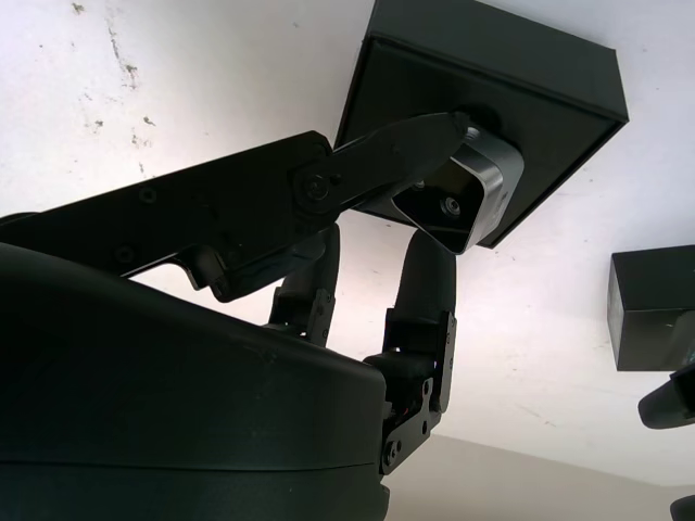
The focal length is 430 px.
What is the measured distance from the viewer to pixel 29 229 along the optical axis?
0.212 feet

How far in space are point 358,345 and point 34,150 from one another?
0.981 ft

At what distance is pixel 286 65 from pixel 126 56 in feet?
0.243

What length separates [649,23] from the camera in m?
0.144

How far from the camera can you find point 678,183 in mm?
198

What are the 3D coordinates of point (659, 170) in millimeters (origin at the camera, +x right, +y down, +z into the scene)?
(139, -42, 194)

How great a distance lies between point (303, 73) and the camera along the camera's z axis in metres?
0.181

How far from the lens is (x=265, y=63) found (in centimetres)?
18.0

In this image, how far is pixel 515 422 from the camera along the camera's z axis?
1.829 ft

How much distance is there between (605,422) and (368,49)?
0.534 metres

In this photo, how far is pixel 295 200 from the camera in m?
0.087

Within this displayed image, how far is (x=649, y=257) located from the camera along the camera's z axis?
9.12 inches

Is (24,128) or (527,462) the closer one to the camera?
(24,128)

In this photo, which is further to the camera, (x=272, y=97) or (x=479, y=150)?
(x=272, y=97)

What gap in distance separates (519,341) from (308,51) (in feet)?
0.946

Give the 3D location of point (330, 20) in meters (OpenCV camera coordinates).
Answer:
(-0.010, -0.091, 0.160)

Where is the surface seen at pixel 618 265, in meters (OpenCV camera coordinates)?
(0.148, 0.002, 0.239)

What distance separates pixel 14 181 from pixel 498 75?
1.030 ft

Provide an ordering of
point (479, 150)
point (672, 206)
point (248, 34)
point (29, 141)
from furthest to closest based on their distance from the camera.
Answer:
point (29, 141), point (672, 206), point (248, 34), point (479, 150)

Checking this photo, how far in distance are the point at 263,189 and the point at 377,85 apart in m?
0.071

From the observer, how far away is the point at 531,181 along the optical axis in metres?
0.159

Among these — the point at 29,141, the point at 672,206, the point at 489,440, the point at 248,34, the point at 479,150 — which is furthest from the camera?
the point at 489,440

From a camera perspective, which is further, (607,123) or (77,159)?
(77,159)
